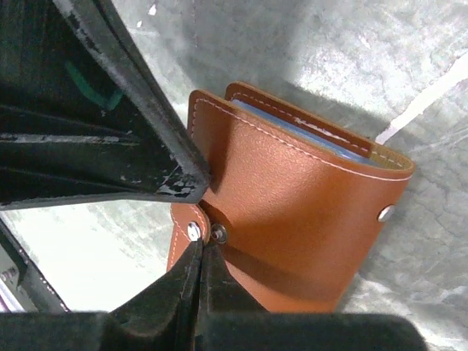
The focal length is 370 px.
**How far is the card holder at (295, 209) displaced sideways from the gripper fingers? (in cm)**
Right: 3.1 cm

